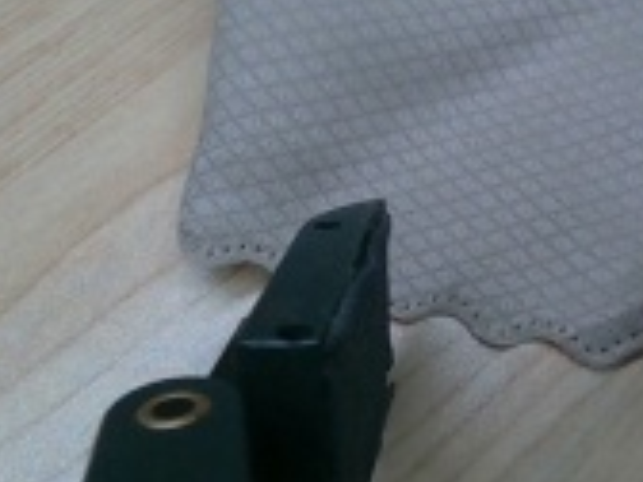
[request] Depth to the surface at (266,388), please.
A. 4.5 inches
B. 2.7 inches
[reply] B. 2.7 inches
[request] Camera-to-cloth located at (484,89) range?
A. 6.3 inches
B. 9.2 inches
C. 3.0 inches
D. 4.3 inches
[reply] D. 4.3 inches
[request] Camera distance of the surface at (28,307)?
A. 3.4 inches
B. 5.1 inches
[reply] B. 5.1 inches
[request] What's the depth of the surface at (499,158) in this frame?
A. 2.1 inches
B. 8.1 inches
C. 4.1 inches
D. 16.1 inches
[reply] C. 4.1 inches
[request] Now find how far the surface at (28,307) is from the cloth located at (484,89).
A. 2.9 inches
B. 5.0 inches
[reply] A. 2.9 inches
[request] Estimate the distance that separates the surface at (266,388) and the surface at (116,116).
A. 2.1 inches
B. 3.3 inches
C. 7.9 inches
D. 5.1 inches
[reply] B. 3.3 inches
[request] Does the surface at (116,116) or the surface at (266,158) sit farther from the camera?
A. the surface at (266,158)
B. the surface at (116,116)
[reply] B. the surface at (116,116)
